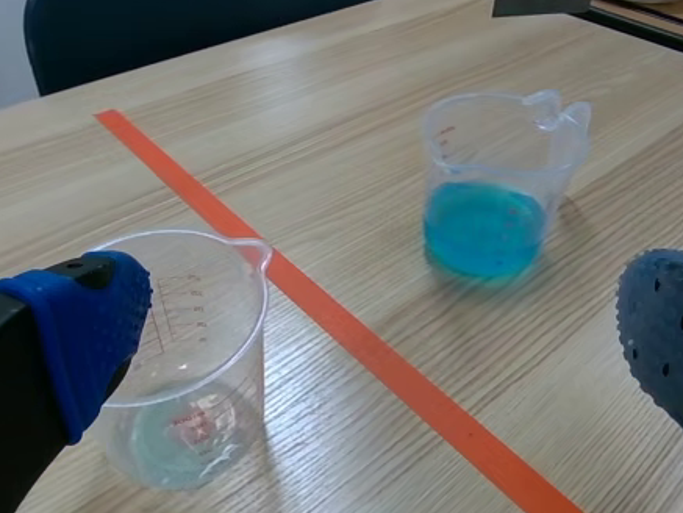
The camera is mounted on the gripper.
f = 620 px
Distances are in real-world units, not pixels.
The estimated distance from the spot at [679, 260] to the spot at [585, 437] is 22.7 cm.
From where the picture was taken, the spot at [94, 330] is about 9.5 cm away.
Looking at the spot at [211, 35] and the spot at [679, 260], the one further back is the spot at [211, 35].
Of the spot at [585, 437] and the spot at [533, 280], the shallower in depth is the spot at [585, 437].
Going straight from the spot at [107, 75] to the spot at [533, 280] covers 46.6 cm.
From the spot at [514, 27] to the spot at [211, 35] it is 34.0 cm.
